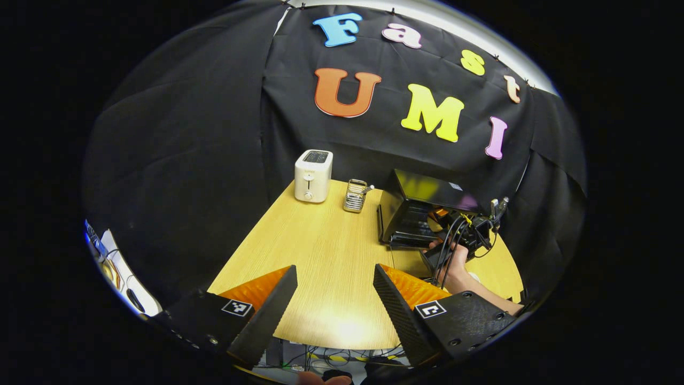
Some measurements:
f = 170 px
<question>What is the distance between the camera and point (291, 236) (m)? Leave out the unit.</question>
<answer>0.462</answer>
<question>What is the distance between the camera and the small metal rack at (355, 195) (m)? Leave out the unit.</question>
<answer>0.609</answer>
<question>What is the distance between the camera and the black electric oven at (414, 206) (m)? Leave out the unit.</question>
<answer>0.396</answer>
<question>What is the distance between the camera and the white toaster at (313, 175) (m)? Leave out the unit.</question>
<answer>0.545</answer>
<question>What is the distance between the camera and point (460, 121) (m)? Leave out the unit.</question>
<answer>0.652</answer>
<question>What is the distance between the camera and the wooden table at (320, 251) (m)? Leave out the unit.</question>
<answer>0.432</answer>
